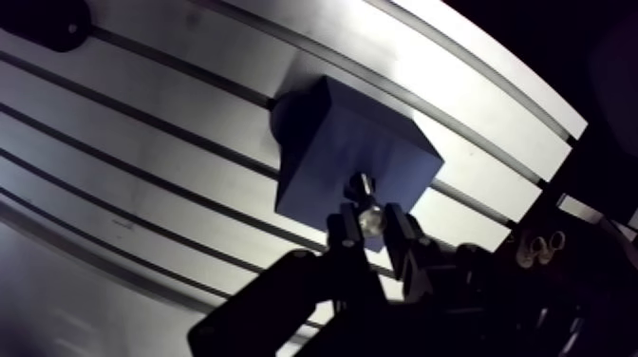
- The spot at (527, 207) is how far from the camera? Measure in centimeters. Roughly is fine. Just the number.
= 30
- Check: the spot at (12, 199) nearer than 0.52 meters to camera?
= yep
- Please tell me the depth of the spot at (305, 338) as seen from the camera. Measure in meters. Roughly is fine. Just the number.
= 0.38
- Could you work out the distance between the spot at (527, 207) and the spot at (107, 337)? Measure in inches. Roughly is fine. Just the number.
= 20
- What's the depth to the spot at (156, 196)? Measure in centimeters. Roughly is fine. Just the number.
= 29
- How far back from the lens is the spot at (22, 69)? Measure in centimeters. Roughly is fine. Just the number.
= 23
